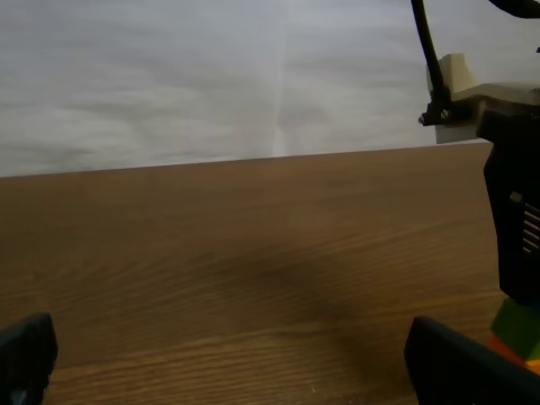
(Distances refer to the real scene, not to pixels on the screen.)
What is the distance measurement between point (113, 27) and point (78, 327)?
0.423 meters

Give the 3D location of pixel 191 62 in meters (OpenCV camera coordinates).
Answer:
(-0.124, -0.222, 0.566)

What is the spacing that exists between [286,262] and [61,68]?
0.431 meters

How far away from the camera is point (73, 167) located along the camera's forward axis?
0.577 metres

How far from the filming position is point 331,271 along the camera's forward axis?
40.7 cm

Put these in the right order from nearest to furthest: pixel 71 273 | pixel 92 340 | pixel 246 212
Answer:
pixel 92 340 → pixel 71 273 → pixel 246 212

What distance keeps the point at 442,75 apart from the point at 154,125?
464mm

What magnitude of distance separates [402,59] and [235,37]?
312mm

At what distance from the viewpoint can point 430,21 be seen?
671 millimetres

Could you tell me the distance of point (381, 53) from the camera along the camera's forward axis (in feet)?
2.192

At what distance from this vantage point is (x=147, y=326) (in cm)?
31.3

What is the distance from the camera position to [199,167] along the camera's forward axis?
24.75 inches

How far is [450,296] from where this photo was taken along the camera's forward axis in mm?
389

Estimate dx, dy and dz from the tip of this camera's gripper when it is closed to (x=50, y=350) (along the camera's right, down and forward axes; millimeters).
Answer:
(-48, 4, -4)

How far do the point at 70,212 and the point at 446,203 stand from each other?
1.778 feet

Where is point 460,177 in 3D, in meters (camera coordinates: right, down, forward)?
(0.325, -0.043, 0.669)

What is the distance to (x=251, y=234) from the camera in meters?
0.457

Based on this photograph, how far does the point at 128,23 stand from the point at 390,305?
505 millimetres

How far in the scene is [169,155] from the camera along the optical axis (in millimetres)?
625

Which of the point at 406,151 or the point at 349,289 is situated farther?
the point at 406,151

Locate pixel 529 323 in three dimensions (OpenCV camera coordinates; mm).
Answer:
(155, 73, 238)

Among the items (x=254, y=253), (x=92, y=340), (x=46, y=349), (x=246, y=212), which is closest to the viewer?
(x=46, y=349)

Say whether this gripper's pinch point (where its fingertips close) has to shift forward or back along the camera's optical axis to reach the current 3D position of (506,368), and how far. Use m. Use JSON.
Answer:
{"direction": "back", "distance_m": 0.023}

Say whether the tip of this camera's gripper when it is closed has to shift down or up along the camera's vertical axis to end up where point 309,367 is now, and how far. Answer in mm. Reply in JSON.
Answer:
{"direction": "down", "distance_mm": 96}

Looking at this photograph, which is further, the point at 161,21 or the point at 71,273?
the point at 161,21

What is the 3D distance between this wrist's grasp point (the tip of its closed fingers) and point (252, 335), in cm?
23.6

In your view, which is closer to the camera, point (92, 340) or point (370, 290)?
point (92, 340)
